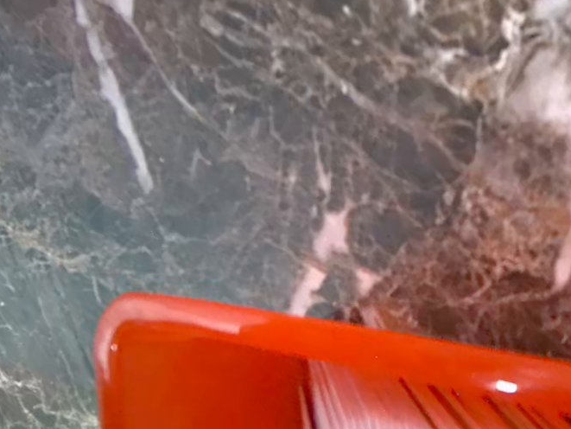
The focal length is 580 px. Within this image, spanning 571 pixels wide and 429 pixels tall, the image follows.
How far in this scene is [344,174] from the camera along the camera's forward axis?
0.414 feet

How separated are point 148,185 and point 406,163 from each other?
0.252ft

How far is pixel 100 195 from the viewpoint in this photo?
0.602 feet

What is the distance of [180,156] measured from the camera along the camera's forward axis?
16.0 centimetres

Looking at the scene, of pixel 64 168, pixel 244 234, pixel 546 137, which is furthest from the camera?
pixel 64 168

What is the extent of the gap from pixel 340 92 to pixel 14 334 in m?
0.14

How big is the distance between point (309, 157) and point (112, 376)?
2.15 inches

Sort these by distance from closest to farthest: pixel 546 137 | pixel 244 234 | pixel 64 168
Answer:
pixel 546 137
pixel 244 234
pixel 64 168

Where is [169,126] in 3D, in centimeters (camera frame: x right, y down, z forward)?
(-2.5, -1.8, 16.3)

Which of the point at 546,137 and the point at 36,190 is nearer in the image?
the point at 546,137

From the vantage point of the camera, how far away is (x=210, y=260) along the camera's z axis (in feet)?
0.51

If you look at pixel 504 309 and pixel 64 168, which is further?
pixel 64 168

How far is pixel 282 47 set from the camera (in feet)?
0.45

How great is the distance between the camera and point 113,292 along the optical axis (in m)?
0.18

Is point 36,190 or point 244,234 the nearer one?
point 244,234

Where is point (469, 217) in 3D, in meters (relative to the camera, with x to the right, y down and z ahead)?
(0.034, 0.000, 0.106)

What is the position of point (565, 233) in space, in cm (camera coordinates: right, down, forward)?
(4.7, 0.2, 9.3)

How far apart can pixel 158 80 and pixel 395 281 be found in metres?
0.08

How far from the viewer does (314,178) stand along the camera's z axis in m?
0.13

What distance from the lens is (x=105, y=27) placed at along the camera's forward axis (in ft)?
0.58

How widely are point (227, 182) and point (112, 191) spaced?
0.04 metres

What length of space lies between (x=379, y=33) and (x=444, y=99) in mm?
19

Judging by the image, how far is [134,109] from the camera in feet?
0.56
